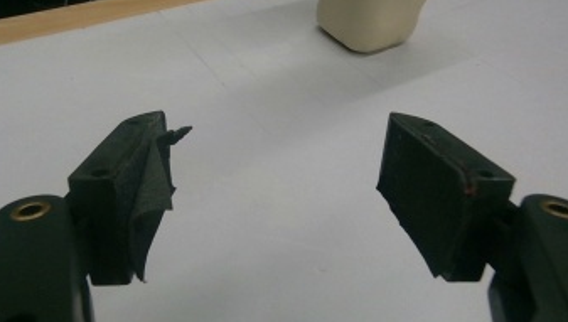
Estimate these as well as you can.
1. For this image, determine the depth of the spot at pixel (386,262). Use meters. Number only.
0.210
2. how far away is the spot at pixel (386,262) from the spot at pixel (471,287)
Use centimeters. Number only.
4.6
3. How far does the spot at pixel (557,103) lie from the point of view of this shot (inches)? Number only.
13.0
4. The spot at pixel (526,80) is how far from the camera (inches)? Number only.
13.9
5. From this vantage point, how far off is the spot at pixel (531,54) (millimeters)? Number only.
385
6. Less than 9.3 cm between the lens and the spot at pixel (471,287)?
no
